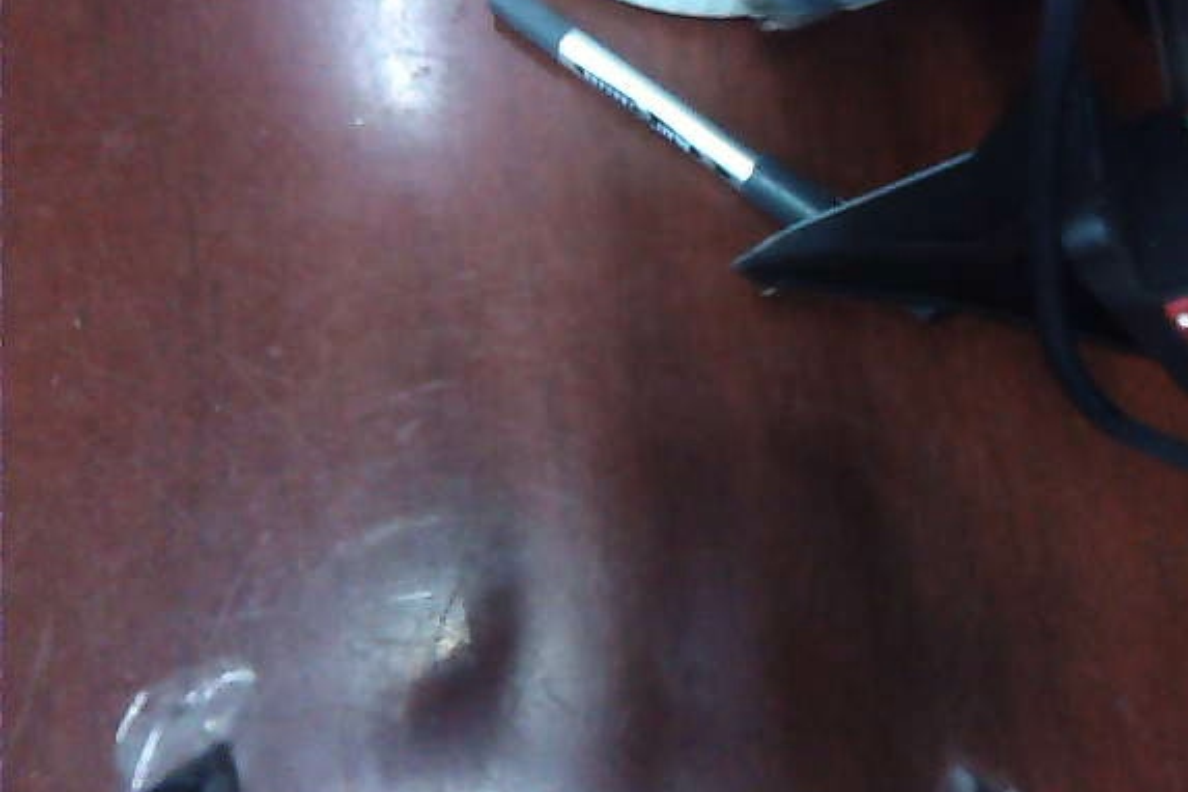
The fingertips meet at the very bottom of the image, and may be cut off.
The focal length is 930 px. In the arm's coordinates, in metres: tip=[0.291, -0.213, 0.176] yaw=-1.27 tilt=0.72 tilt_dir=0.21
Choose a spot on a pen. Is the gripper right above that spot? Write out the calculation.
Pen: at (757, 175)
Where the gripper would land: (627, 721)
Gap right in the picture ≈ 0.033 m
Gap up in the picture ≈ 0.127 m
Picture right, in the arm's axes = (cos(yaw), sin(yaw)) = (cos(-1.27), sin(-1.27)) = (0.296, -0.955)
Picture up, in the arm's axes = (-sin(yaw), cos(yaw)) = (0.955, 0.296)
Move = gap right · picture right + gap up · picture up = 0.033 · (0.296, -0.955) + 0.127 · (0.955, 0.296) = (0.131, 0.006) m
Target = tip + move = (0.291, -0.213) + (0.131, 0.006) = (0.422, -0.207) m
Length of the move = √(0.131² + 0.006²) = 0.131 m
Lined up (within 0.02 m)? 0.131 ≥ 0.02, so no
